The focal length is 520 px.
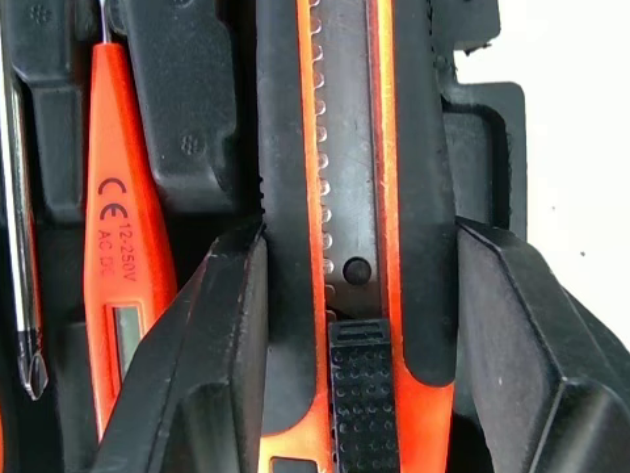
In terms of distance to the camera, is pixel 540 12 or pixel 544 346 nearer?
pixel 544 346

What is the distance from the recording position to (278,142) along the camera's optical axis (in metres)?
0.087

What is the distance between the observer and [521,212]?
4.04 inches

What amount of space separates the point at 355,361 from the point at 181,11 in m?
0.072

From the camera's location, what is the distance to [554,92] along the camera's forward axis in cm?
12.0

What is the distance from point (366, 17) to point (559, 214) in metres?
0.069

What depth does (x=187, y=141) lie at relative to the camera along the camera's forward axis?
98 millimetres

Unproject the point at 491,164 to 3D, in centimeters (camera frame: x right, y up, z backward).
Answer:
(3.6, 1.5, -10.4)

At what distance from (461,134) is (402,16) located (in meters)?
0.029

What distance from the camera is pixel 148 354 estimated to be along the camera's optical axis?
62mm

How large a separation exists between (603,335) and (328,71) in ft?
0.189

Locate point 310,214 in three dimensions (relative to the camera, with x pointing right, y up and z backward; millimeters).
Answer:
(-1, 4, -88)

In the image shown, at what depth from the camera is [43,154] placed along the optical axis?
9.9 cm

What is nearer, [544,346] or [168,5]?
[544,346]

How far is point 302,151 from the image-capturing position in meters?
0.087

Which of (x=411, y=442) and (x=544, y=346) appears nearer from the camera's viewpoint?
(x=544, y=346)

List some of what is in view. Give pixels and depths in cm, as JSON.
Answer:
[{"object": "black-orange utility knife", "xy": [348, 92], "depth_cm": 8.8}, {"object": "screwdriver", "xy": [12, 183], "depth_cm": 9.9}]

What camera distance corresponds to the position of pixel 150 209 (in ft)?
0.327
